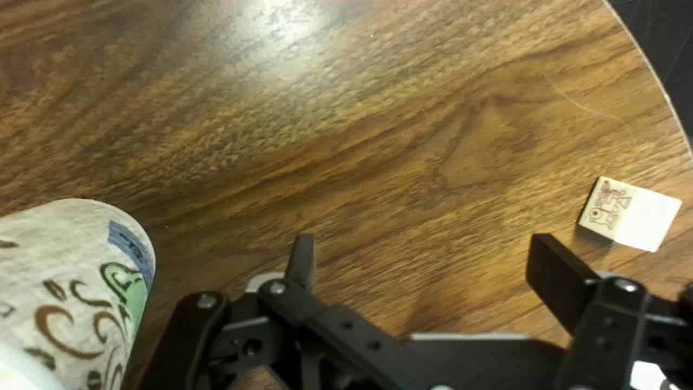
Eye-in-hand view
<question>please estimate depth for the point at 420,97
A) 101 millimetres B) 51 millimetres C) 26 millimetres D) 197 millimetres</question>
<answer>D</answer>
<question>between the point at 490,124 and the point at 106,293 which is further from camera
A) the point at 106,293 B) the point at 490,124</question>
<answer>B</answer>
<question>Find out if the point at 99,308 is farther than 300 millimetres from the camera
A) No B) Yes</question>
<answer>A</answer>
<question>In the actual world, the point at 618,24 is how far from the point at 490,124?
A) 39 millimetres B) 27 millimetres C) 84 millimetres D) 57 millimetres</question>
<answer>C</answer>
